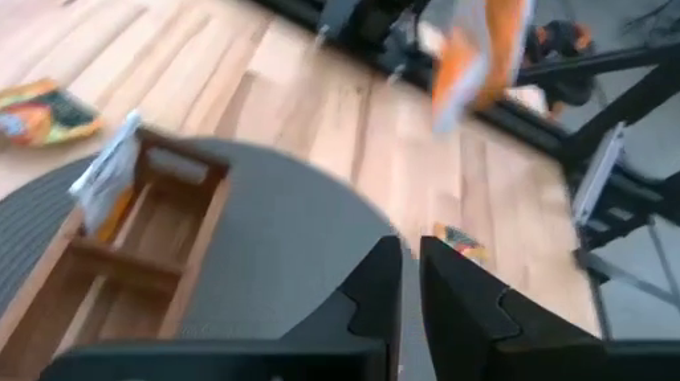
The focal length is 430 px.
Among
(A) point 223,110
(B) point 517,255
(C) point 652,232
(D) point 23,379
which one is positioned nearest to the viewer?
(D) point 23,379

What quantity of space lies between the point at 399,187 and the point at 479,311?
399 mm

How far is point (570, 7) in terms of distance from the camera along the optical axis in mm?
3784

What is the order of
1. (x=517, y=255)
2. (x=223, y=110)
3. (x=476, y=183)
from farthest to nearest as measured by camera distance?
(x=476, y=183), (x=517, y=255), (x=223, y=110)

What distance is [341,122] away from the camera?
1.572ft

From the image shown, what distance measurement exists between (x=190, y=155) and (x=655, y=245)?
2743mm

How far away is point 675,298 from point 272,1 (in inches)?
98.19

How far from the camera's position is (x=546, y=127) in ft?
2.129

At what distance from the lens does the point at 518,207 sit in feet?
1.758

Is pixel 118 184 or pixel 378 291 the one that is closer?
pixel 378 291

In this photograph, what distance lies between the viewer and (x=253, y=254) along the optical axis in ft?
1.138

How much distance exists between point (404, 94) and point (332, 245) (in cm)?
27.0

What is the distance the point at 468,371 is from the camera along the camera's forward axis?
0.067m

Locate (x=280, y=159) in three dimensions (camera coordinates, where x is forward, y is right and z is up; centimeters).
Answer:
(41.0, -5.5, 2.9)

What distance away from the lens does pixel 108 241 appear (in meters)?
0.301

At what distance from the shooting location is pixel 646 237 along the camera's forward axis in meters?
2.277

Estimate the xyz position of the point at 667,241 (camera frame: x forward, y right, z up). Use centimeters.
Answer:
(236.1, 191.8, -30.1)

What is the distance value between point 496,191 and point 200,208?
0.365 meters

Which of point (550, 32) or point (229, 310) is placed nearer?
point (229, 310)

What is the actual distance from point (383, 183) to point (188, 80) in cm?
21.8

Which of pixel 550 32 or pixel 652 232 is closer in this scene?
pixel 550 32

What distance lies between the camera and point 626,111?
1.821 feet

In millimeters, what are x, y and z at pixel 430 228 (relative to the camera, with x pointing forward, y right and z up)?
(448, 96, -40)
